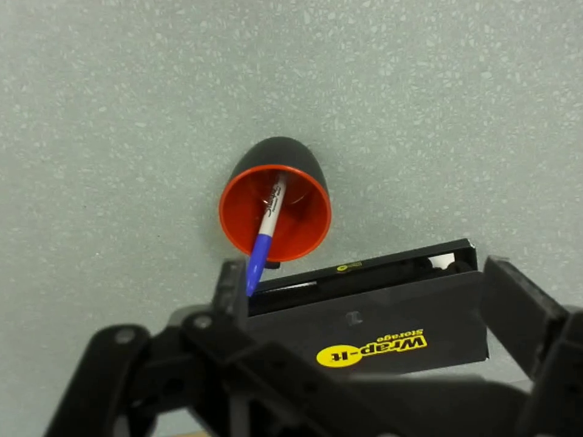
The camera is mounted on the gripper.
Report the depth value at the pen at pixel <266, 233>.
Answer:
0.367m.
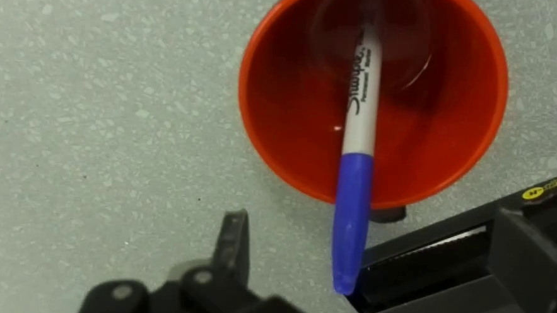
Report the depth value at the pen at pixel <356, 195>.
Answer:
0.168m.
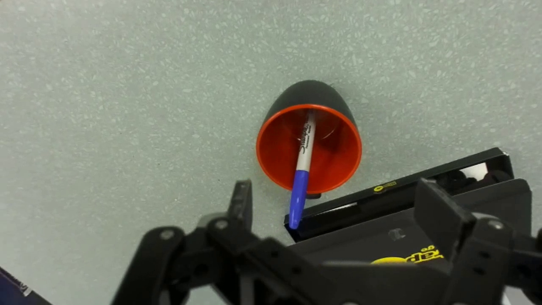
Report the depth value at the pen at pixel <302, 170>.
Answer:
0.280m.
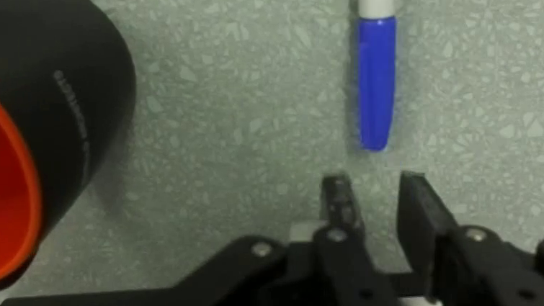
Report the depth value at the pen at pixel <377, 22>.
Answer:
0.177m.
